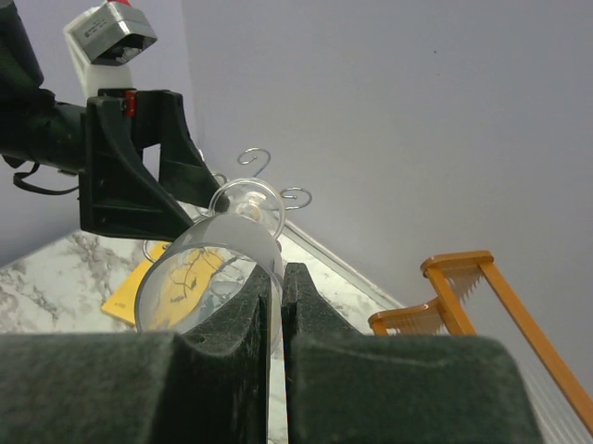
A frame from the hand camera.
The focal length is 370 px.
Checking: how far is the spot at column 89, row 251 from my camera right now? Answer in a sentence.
The spot at column 89, row 251 lies at roughly 31.5 inches from the camera.
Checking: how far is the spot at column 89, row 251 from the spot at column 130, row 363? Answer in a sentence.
The direct distance between the spot at column 89, row 251 and the spot at column 130, row 363 works out to 35.0 inches.
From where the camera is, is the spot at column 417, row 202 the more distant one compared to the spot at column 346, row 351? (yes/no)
yes
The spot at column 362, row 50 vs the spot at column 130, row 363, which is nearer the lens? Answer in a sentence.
Measured from the camera, the closer of the spot at column 362, row 50 and the spot at column 130, row 363 is the spot at column 130, row 363.
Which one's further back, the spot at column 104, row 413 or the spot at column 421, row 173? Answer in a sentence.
Out of the spot at column 104, row 413 and the spot at column 421, row 173, the one further from the camera is the spot at column 421, row 173.
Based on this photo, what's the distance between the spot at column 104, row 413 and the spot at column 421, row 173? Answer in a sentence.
The direct distance between the spot at column 104, row 413 and the spot at column 421, row 173 works out to 25.3 inches.
